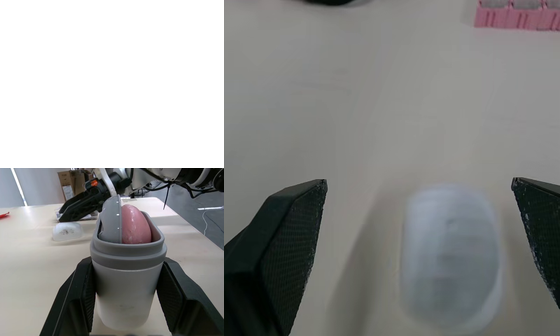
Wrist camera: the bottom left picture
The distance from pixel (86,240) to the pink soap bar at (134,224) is 212 millimetres.
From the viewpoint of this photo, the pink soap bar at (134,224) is 75 millimetres away.
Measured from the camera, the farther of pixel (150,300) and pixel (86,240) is pixel (86,240).
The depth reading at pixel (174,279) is 68 millimetres.
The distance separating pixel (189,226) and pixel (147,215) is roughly 258 millimetres.
